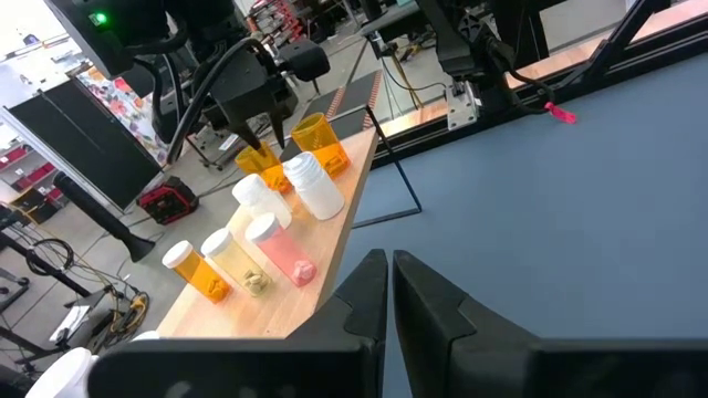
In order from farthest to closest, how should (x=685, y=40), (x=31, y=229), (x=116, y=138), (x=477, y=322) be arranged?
(x=116, y=138)
(x=31, y=229)
(x=685, y=40)
(x=477, y=322)

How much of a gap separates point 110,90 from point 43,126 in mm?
721

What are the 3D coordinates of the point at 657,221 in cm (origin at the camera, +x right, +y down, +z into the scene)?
(28.8, 1.8, 33.9)

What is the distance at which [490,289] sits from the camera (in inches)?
14.78

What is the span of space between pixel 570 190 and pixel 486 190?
0.10 m

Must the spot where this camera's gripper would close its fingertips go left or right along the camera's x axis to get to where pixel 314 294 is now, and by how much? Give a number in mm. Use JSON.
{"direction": "left", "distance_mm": 43}

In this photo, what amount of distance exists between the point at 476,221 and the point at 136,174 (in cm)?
426.1

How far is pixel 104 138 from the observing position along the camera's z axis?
11.991 ft

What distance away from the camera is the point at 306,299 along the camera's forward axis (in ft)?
0.91

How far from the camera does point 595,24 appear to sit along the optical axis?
2.38m

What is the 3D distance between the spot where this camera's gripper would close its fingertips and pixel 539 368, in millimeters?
74

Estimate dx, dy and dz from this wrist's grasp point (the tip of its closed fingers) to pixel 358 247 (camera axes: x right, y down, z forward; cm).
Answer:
(-0.7, 4.7, 42.5)

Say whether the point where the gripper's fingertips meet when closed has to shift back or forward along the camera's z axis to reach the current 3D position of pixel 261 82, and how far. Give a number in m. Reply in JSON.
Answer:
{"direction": "forward", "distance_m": 0.200}

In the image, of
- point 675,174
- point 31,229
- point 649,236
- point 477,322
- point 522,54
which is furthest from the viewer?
point 31,229

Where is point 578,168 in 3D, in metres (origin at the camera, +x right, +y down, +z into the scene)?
(0.272, -0.042, 0.437)

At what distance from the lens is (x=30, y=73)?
3521 millimetres

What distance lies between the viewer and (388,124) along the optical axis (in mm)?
777

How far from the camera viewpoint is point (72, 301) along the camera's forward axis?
289.9 centimetres

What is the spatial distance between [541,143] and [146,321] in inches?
103.18

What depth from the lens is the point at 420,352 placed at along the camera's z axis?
0.07m

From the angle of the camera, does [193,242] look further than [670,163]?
Yes

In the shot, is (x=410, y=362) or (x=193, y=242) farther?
(x=193, y=242)

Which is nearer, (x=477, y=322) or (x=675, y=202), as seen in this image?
(x=477, y=322)

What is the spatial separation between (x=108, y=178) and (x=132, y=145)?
0.45m

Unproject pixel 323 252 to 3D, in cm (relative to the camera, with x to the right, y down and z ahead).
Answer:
(-2.9, 4.3, 30.9)

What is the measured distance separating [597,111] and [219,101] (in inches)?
19.40

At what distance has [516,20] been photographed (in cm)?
84.7
